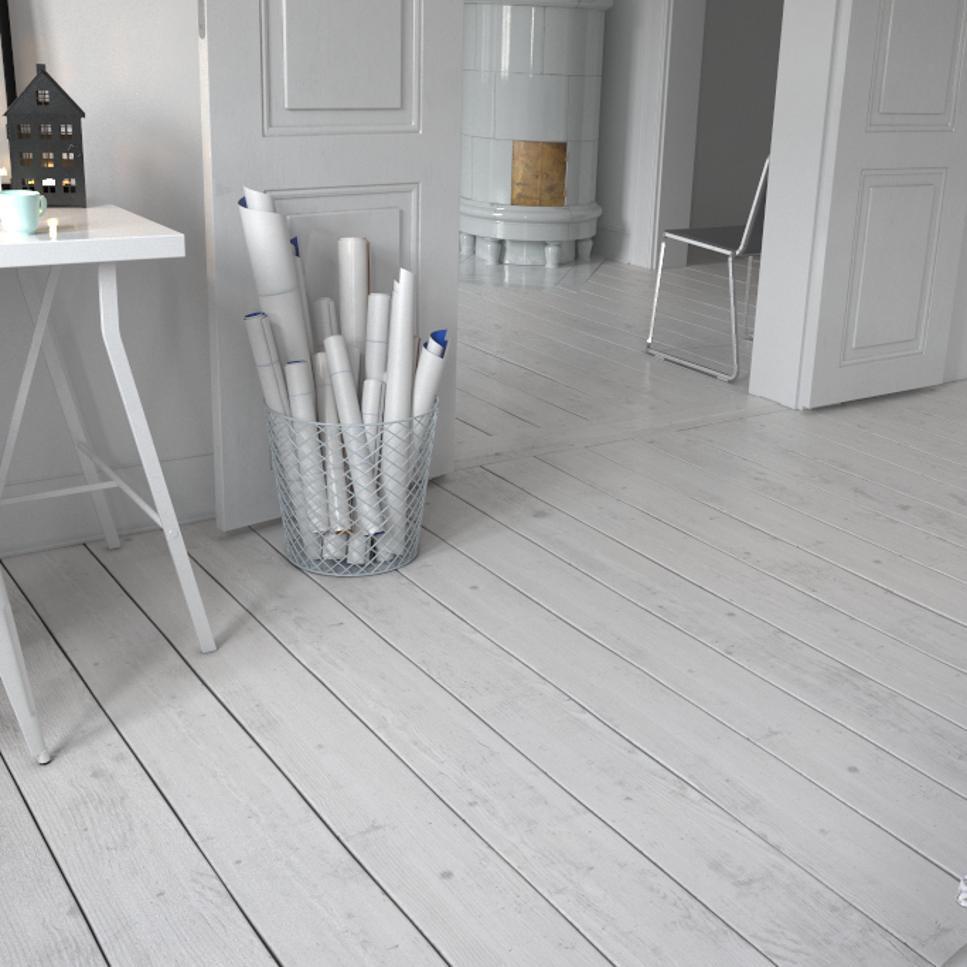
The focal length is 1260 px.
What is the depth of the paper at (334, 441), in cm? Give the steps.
Edge pixels: (325, 353), (338, 557)
True size ≈ 43.9 cm
Apparent size = sqrt((338 - 325)^2 + (557 - 353)^2) = 204 px
Depth = focal length * true size / apparent size = 1260 * 43.9 / 204 = 271.1 cm
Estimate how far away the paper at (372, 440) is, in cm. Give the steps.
Edge pixels: (377, 379), (359, 565)
True size ≈ 40.9 cm
Apparent size = sqrt((377 - 359)^2 + (565 - 379)^2) = 187 px
Depth = focal length * true size / apparent size = 1260 * 40.9 / 187 = 275.6 cm
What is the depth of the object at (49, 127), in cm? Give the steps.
Edge pixels: (45, 67), (48, 205)
True size ≈ 25.0 cm
Apparent size = sqrt((48 - 45)^2 + (205 - 67)^2) = 138 px
Depth = focal length * true size / apparent size = 1260 * 25.0 / 138 = 228.3 cm
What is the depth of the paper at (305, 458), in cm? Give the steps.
Edge pixels: (296, 360), (322, 534)
True size ≈ 36.9 cm
Apparent size = sqrt((322 - 296)^2 + (534 - 360)^2) = 176 px
Depth = focal length * true size / apparent size = 1260 * 36.9 / 176 = 264.2 cm
